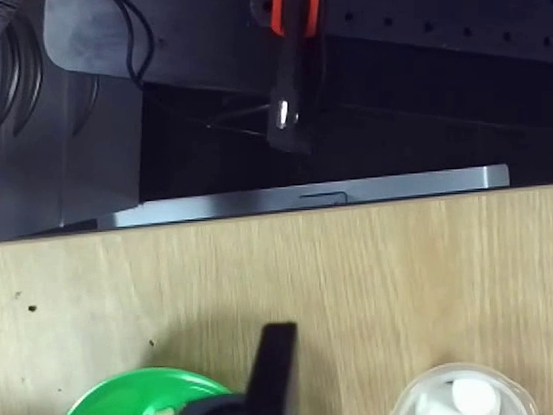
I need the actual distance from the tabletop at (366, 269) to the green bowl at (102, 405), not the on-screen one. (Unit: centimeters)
21.3
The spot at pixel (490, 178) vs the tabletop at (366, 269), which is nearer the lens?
tabletop at (366, 269)
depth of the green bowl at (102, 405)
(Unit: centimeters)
53.6
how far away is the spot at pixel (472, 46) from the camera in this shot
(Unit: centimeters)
47.8
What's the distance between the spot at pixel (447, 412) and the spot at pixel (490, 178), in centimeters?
87.3
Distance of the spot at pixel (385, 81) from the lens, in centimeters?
49.8
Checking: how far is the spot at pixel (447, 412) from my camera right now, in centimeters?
46.3
